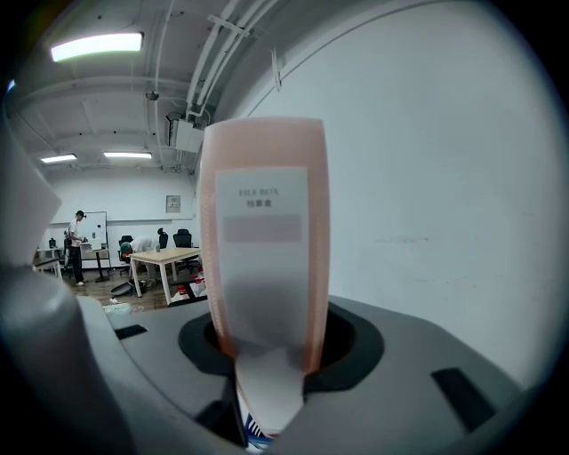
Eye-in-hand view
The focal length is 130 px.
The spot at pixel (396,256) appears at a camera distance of 34 cm.
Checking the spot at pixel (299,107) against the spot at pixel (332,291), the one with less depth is the spot at pixel (332,291).
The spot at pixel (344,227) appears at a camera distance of 47 cm.
